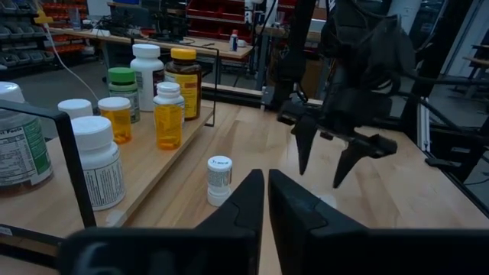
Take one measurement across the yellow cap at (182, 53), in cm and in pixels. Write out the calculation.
Actual size: about 4.5 cm
Edges: (171, 53), (195, 55)
Size in the image = sqrt((195 - 171)^2 + (55 - 53)^2) = 24 px
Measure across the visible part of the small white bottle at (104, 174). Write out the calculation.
Actual size: about 10.2 cm
Edges: (90, 116), (112, 206)
Size in the image = sqrt((112 - 90)^2 + (206 - 116)^2) = 93 px
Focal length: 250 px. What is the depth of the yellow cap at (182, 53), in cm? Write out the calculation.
Distance from the camera = focal length * actual size / size in the image = 250 * 4.5 / 24 = 46.9 cm
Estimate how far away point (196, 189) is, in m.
0.389
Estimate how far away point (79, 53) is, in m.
3.683
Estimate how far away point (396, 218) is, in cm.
37.9
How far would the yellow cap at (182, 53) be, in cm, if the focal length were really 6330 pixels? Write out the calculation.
Distance from the camera = focal length * actual size / size in the image = 6330 * 4.5 / 24 = 1186.9 cm
